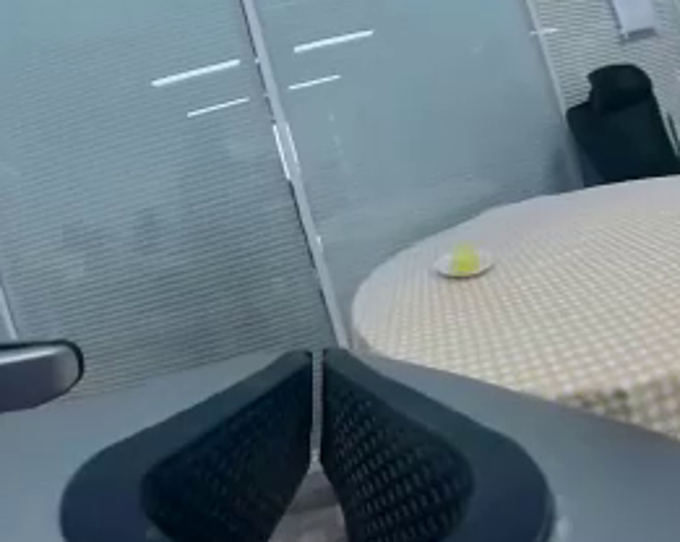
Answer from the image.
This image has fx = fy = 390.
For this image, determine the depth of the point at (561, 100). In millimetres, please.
The point at (561, 100) lies at roughly 1341 millimetres from the camera.
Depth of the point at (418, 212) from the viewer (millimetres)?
From the lens, the point at (418, 212) is about 1322 millimetres away.
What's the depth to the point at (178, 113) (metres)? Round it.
The point at (178, 113) appears at a camera distance of 1.09 metres.
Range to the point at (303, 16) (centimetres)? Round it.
From the lens, the point at (303, 16) is about 110 centimetres away.
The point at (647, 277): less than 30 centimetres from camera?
no
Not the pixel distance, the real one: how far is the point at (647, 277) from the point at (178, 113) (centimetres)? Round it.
The estimated distance from the point at (178, 113) to the point at (647, 277) is 123 centimetres.
